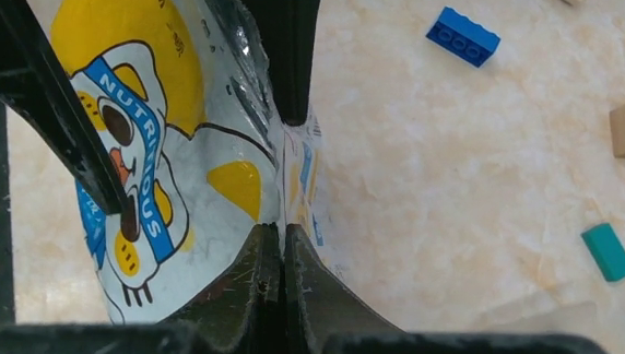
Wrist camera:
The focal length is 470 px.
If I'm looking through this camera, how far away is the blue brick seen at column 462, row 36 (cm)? 46.0 cm
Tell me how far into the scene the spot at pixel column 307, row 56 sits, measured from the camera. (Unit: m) 0.126 m
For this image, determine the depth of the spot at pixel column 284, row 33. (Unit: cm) 11.9 cm
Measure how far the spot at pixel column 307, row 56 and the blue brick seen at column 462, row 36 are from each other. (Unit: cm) 37.9 cm
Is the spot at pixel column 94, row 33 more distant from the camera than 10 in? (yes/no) no
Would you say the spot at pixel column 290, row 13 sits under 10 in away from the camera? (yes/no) yes
